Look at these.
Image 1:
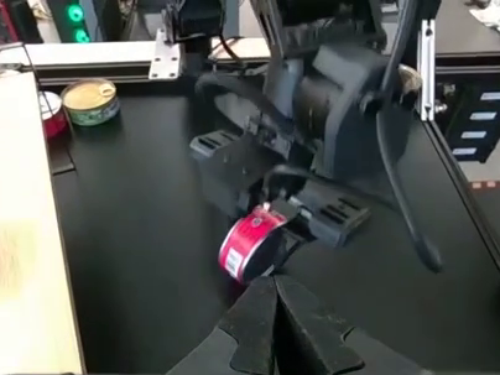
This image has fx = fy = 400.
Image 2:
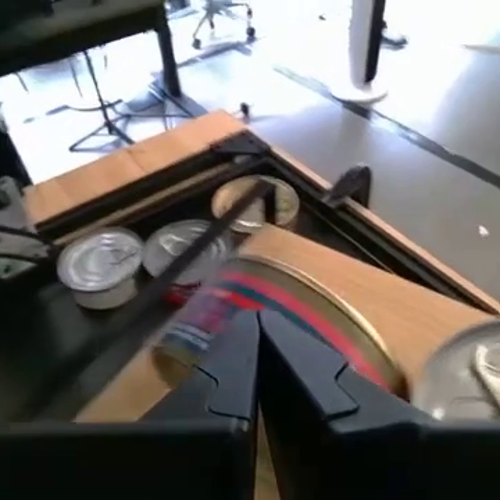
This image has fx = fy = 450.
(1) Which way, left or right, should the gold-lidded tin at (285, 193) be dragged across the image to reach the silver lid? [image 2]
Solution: left
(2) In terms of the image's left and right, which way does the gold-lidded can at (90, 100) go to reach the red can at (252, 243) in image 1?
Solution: right
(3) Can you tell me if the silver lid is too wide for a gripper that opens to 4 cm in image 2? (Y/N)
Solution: Y
